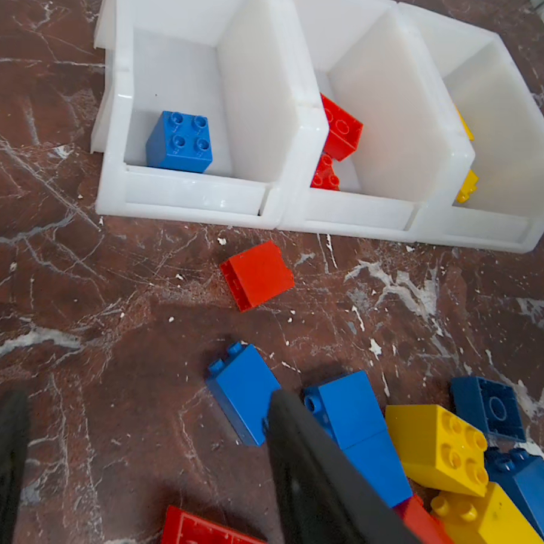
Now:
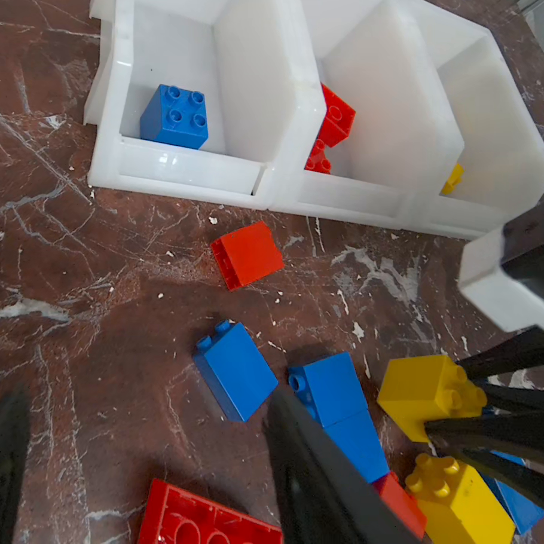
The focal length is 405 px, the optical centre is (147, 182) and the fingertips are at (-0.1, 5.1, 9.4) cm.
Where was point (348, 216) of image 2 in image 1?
[359, 232]
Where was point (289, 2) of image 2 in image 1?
[288, 23]
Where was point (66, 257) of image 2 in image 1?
[76, 284]
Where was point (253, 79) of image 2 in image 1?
[256, 100]
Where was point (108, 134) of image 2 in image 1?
[113, 164]
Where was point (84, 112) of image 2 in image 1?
[91, 141]
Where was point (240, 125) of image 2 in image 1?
[245, 146]
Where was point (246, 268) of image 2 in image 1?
[256, 289]
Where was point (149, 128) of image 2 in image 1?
[154, 154]
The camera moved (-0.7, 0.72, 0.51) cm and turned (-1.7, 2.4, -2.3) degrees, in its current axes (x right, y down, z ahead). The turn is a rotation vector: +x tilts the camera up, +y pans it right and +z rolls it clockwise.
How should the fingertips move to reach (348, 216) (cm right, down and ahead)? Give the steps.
Same point in image 1: (359, 232)
Lens distortion: small
With the camera's turn undone = (359, 232) rotated by (1.7, -2.4, 2.3) degrees = (335, 227)
Disparity in x = 335 - 348 = -13 px
Pixels from centre = 335 - 147 = 188 px
Depth = (focal length * move right - pixels from centre * move ahead) / disparity = (405 * (-0.7) - 188 * 0.51) / (-13) = (-283.5 - 95.88) / (-13) = -379.38 / (-13) = 29.2 cm
Right of the camera ~ 14.5 cm
Down from the camera ~ 2.3 cm
From the fingertips = (right, down, depth) - fingertips = (14.5, 2.3, 29.2) - (-0.1, 5.1, 9.4) = (14.6, -2.8, 19.8) cm
Would the fingertips close on that exact spot? no
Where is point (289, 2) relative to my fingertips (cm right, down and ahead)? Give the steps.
Same point in image 1: (288, 23)
Lens distortion: small, but non-square pixels can throw off triangulation
Depth ~ 27.5 cm
Right of the camera ~ 9.6 cm
Down from the camera ~ -11.4 cm
From the fingertips = (right, down, depth) - fingertips = (9.6, -11.4, 27.5) - (-0.1, 5.1, 9.4) = (9.7, -16.5, 18.1) cm
Would the fingertips close on that exact spot? no
